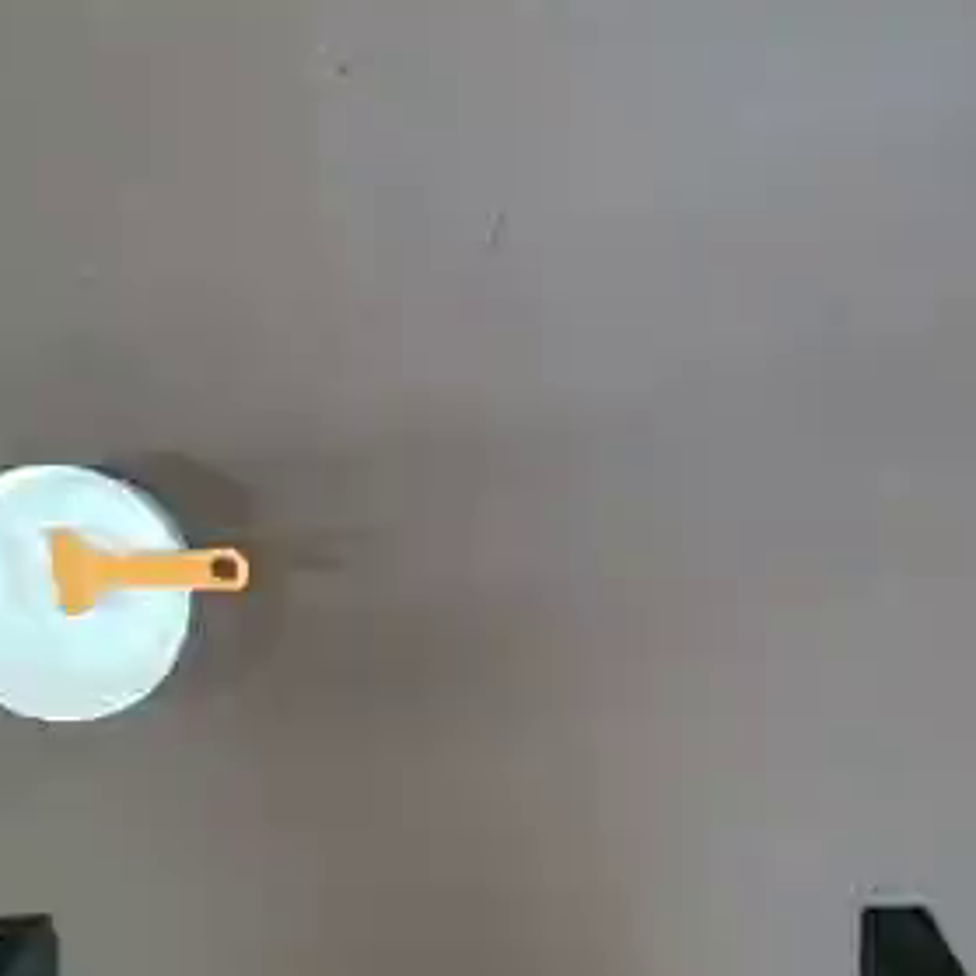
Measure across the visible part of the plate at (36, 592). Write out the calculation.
Actual size ≈ 11.8 cm
Edge pixels: (61, 467), (61, 722)
Apparent size = 722 - 467 = 255 px
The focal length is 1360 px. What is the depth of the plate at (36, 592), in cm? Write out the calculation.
Depth = focal length · actual size / apparent size = 1360 · 11.8 / 255 = 62.9 cm
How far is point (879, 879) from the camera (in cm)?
67.1
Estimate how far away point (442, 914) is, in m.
0.680
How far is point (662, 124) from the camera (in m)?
0.617
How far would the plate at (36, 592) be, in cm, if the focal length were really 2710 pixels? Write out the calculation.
Depth = focal length · actual size / apparent size = 2710 · 11.8 / 255 = 125.4 cm
